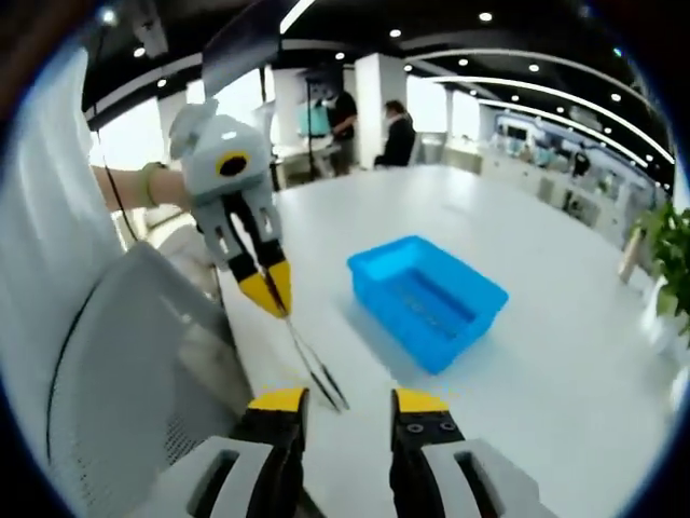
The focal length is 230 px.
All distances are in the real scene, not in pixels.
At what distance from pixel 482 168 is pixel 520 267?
8.078ft

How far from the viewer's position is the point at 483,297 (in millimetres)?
239

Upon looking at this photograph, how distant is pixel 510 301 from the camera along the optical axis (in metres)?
0.274

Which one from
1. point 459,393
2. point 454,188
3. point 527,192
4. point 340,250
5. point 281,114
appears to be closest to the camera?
point 459,393

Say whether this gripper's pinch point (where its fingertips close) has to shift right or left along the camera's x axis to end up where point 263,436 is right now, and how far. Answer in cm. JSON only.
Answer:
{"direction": "left", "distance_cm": 3.2}

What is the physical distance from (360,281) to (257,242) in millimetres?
129

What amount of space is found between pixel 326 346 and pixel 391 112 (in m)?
1.980

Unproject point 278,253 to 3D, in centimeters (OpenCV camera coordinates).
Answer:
(-6.5, -2.1, 20.7)

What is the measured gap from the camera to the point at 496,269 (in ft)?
1.104

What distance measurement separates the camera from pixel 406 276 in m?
0.327

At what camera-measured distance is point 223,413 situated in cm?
18.0

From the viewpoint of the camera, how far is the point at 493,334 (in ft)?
0.773

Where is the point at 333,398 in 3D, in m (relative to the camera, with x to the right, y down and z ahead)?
(-0.013, 0.116, 0.194)

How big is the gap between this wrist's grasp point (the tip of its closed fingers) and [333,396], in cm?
8.9

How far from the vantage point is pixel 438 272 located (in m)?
0.299

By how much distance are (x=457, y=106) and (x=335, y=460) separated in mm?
5027

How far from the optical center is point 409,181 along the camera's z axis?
2.585ft

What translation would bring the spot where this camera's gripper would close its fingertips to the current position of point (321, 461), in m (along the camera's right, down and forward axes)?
(-0.025, 0.093, 0.019)

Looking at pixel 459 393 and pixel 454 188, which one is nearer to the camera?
pixel 459 393

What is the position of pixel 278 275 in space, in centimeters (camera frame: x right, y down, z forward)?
(-6.4, 0.0, 20.6)

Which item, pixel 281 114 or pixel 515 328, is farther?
pixel 281 114

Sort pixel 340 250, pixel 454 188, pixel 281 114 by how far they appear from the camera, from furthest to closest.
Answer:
1. pixel 281 114
2. pixel 454 188
3. pixel 340 250

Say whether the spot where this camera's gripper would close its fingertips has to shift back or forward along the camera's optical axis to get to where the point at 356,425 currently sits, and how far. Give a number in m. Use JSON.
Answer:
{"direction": "forward", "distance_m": 0.046}

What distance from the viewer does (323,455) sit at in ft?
0.486

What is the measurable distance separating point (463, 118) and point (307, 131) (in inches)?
143.94

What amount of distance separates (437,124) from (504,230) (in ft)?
13.762
